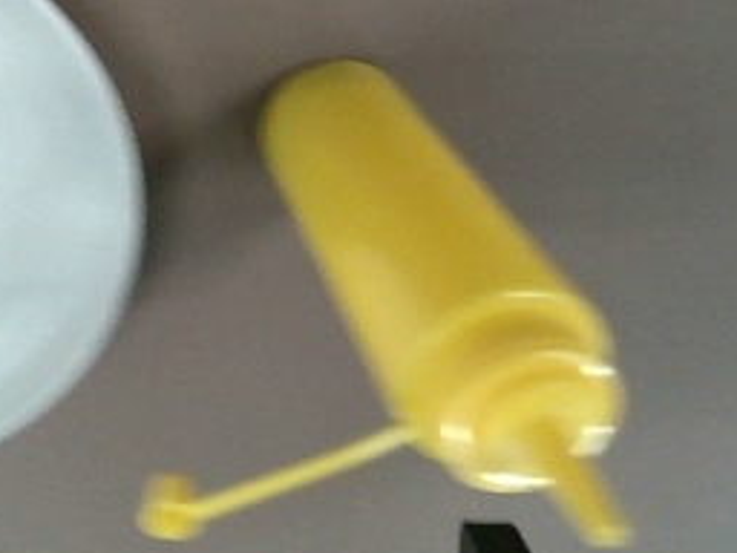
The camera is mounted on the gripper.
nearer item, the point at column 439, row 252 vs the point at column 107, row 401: the point at column 439, row 252
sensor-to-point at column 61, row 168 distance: 13.2 in
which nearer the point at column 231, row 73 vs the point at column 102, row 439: the point at column 231, row 73
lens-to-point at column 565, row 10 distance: 14.1 in
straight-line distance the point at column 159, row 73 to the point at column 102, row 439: 5.6 in
